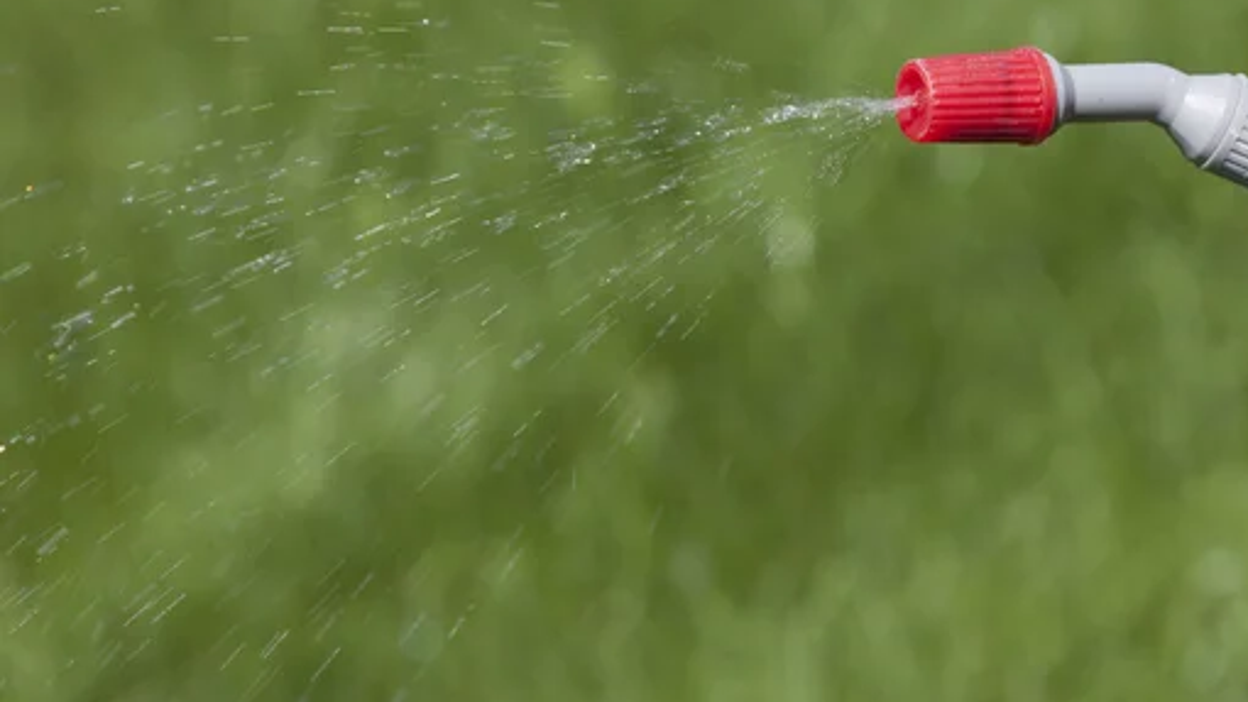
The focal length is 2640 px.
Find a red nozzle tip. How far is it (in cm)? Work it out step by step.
Position in the image: (980, 99)
Edges: (899, 99), (1055, 94)
Apparent size = sqrt((1055 - 899)**2 + (99 - 94)**2) = 156 px
True size ~ 3.2 cm
Depth = focal length * true size / apparent size = 2640 * 3.2 / 156 = 54.2 cm
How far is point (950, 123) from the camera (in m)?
0.537
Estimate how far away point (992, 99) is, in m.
0.536
